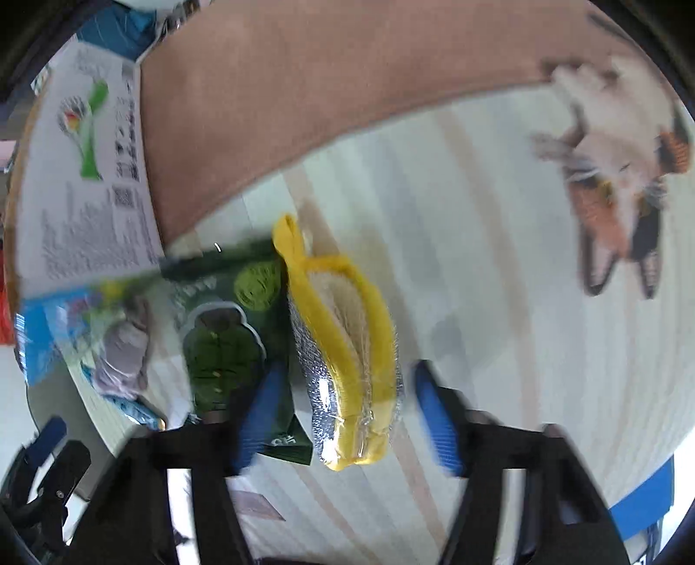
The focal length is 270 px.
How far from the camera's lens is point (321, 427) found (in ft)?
0.351

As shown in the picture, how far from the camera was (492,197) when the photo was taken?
11.4cm

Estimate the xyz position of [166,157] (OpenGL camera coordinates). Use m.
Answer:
(-0.137, 0.106, -0.153)

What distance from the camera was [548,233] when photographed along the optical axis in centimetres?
10.9

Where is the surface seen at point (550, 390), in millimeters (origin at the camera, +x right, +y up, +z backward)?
(126, -58, -121)

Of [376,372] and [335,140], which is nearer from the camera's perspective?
[376,372]

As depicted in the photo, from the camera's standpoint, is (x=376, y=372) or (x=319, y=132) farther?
(x=319, y=132)

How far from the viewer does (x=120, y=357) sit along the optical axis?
159 millimetres

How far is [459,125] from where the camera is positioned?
4.32 inches

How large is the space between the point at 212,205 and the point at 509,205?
0.172 m

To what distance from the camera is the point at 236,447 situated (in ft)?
0.216

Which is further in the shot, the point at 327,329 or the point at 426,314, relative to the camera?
the point at 426,314

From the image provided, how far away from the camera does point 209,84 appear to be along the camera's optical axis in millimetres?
134

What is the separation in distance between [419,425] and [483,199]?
132mm

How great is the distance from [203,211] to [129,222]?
2.12 inches

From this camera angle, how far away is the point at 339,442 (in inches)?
3.97

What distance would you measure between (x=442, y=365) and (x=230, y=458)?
0.113 metres

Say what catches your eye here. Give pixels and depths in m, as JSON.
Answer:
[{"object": "yellow-edged sponge pack", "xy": [343, 348], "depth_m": 0.095}, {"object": "green packet", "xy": [226, 339], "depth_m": 0.117}]
